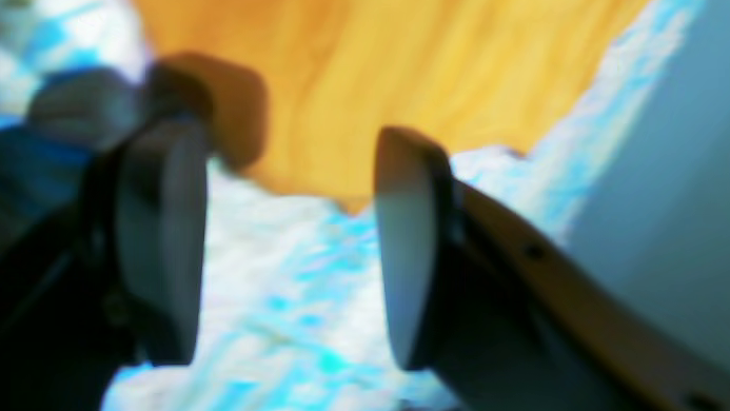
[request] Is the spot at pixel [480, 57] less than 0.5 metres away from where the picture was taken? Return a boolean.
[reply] True
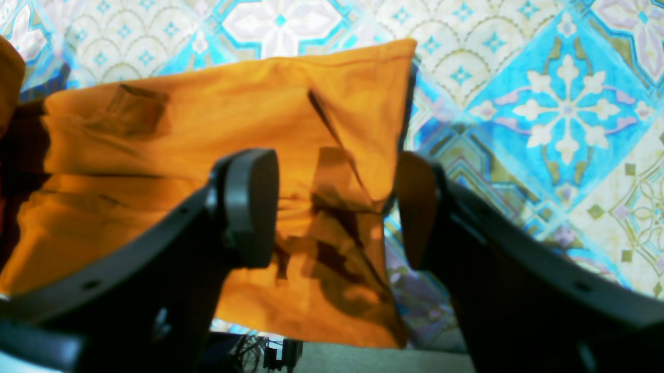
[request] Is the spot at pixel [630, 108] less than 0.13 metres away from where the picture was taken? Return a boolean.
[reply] False
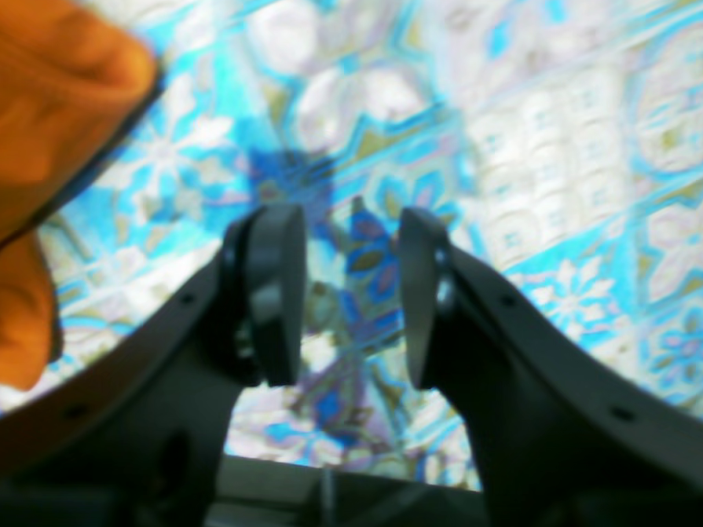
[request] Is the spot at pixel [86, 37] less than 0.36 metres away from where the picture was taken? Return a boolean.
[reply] True
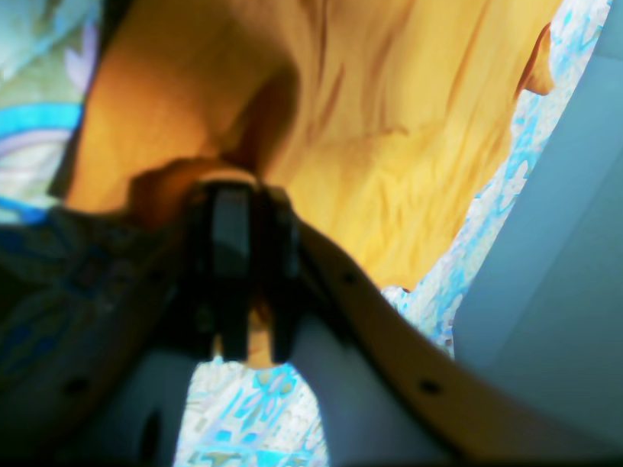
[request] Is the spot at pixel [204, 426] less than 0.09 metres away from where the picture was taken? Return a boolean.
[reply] False
